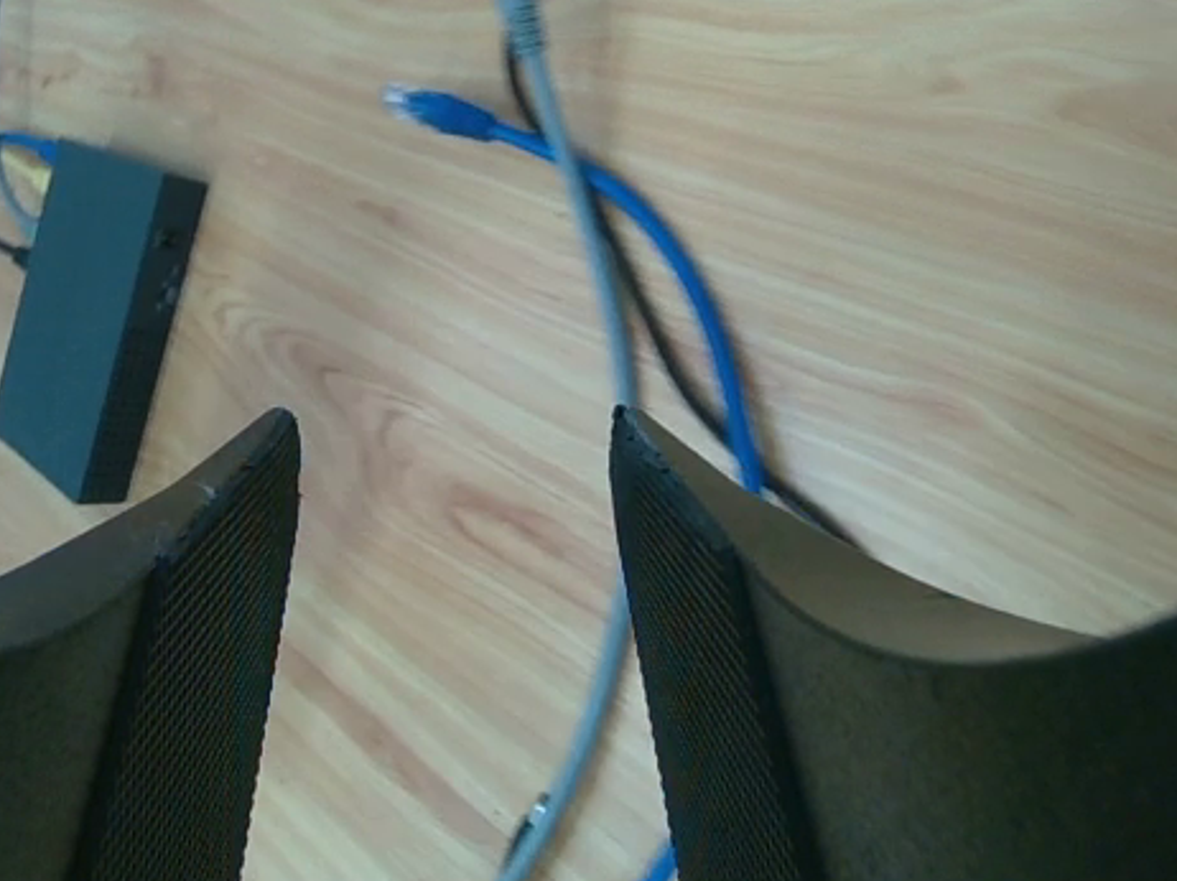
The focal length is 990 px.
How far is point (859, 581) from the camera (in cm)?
8.5
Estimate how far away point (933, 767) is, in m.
0.052
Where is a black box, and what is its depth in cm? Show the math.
Position in the image: (121, 220)
Edge pixels: (51, 480), (134, 160)
Size in the image = sqrt((134 - 51)**2 + (480 - 160)**2) = 331 px
Actual size ~ 15.7 cm
Distance from the camera = focal length * actual size / size in the image = 990 * 15.7 / 331 = 47.0 cm
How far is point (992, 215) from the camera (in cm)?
24.6
